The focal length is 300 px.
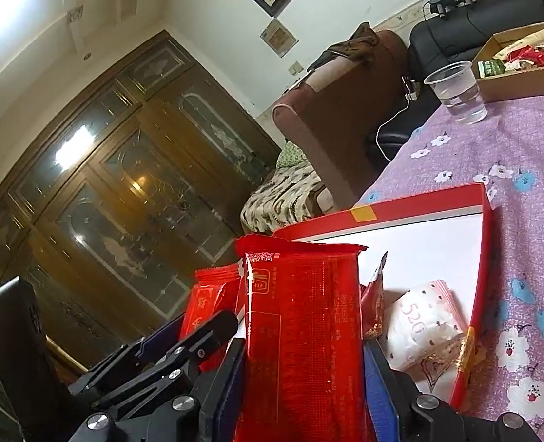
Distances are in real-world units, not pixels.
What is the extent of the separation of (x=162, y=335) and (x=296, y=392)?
0.145 metres

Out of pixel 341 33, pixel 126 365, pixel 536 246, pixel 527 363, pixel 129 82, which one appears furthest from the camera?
pixel 129 82

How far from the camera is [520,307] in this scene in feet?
0.390

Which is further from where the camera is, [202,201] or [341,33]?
[202,201]

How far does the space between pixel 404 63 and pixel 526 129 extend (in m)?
1.515

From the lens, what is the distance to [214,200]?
10.407 ft

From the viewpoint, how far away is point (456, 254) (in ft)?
0.617

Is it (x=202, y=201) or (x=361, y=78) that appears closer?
(x=361, y=78)

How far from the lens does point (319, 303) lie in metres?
0.115

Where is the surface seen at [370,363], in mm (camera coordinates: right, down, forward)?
(34, 49, 92)

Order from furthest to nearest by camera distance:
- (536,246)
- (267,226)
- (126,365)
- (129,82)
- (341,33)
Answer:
1. (129,82)
2. (267,226)
3. (341,33)
4. (126,365)
5. (536,246)

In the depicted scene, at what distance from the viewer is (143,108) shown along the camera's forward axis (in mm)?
2876

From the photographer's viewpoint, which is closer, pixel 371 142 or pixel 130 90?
pixel 371 142

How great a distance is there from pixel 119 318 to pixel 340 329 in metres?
3.186

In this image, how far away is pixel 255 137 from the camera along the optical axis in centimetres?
337.0

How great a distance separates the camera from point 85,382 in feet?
0.522

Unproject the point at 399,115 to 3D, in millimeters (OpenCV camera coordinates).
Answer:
(571, -507, 1243)

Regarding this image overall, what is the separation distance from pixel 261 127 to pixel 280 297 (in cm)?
347.6

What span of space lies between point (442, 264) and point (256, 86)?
3164mm

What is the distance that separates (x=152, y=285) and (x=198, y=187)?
3.656 feet

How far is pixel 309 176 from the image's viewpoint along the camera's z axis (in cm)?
203.9

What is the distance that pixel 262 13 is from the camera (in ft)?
6.797

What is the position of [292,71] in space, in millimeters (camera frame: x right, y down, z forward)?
(148, -1352, 2458)
